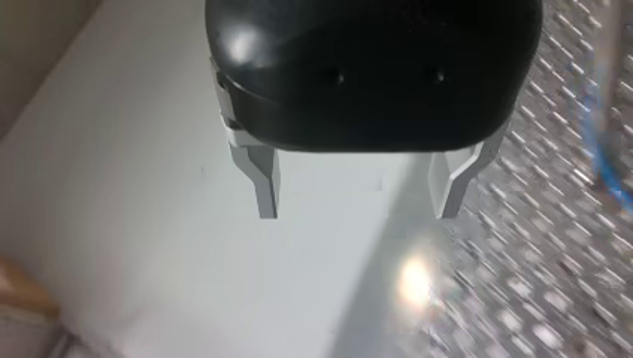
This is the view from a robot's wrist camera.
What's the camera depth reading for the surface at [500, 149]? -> 0.3m.
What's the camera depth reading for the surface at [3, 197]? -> 1.7m.
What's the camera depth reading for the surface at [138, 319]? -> 1.2m.
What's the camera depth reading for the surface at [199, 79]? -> 1.6m.
